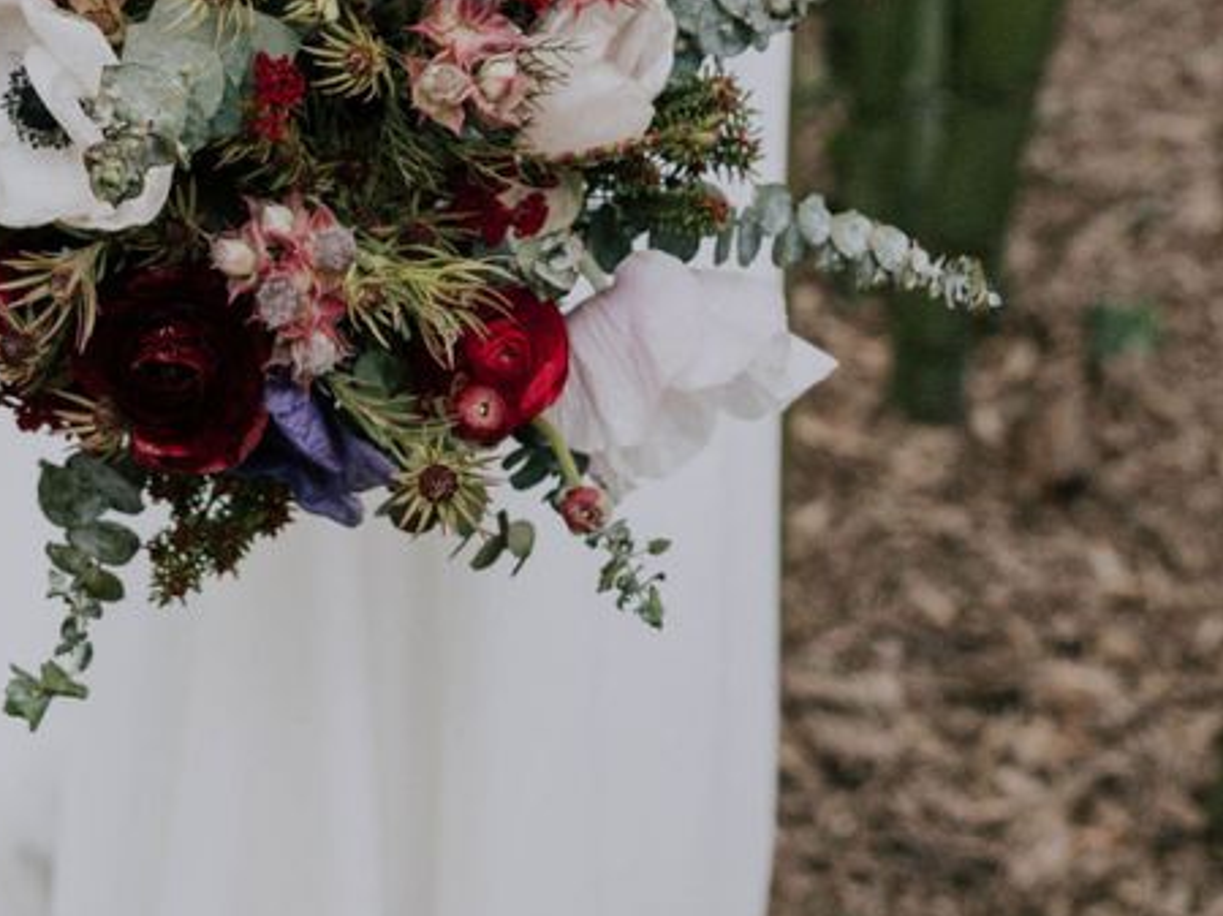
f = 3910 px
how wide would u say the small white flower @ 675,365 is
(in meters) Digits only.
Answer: 0.079
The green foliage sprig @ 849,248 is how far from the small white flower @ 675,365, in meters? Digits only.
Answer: 0.067
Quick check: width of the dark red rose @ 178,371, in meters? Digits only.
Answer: 0.065
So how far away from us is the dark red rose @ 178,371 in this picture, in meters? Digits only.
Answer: 1.166
